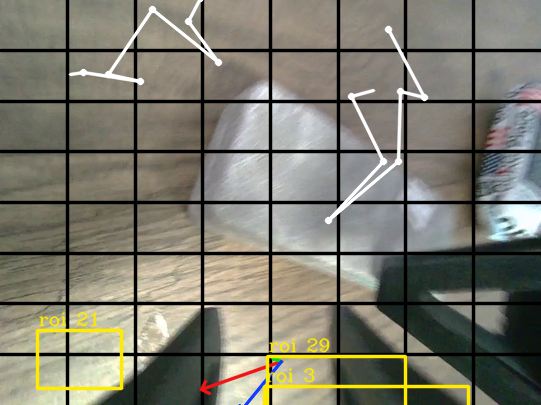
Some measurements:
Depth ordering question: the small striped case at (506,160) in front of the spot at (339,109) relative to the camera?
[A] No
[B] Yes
[A] No
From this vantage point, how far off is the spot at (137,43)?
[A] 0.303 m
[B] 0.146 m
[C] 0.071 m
[B] 0.146 m
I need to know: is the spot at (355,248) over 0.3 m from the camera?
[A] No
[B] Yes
[A] No
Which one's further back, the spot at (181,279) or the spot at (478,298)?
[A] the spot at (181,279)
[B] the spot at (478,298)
[B] the spot at (478,298)
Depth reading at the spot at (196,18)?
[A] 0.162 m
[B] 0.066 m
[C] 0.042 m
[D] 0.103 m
[A] 0.162 m
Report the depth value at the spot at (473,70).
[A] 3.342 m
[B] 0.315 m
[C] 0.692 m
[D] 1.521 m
[B] 0.315 m
